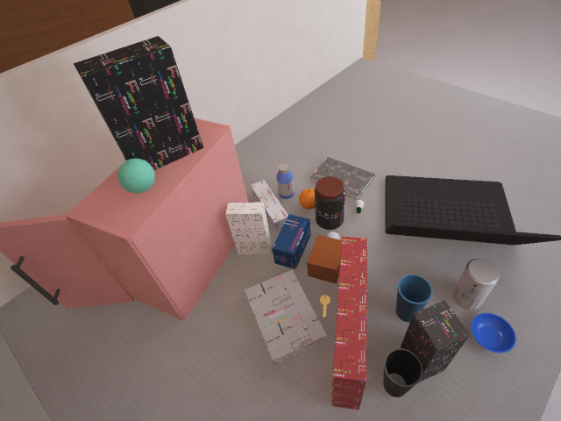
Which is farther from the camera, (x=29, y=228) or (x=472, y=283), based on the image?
(x=472, y=283)

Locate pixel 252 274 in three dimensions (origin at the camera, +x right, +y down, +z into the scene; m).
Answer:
(-0.074, 0.168, 0.952)

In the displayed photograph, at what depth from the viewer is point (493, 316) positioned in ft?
2.579

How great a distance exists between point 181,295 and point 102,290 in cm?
20.3

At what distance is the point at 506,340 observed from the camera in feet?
2.501

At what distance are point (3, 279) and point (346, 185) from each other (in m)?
0.960

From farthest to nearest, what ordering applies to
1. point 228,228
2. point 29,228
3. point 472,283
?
point 228,228 → point 472,283 → point 29,228

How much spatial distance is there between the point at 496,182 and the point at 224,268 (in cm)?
83.7

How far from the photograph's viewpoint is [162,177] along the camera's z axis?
2.435 ft

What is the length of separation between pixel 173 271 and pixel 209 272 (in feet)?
0.509

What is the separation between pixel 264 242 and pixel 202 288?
19.5 cm

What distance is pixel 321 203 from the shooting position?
3.100 ft

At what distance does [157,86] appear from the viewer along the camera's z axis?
2.158 feet

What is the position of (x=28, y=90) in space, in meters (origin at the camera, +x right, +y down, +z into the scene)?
(-0.536, -0.255, 0.785)

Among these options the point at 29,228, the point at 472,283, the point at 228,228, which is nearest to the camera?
the point at 29,228

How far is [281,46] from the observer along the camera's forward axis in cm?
127.0

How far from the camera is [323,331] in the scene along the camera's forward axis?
803 millimetres

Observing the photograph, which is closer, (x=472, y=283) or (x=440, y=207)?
(x=472, y=283)

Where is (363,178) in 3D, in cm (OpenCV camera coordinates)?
(26.2, -10.0, 112.6)

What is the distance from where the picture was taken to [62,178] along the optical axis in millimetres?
925

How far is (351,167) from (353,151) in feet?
0.342

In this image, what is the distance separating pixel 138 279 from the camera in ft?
2.598

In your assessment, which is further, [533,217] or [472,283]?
[533,217]
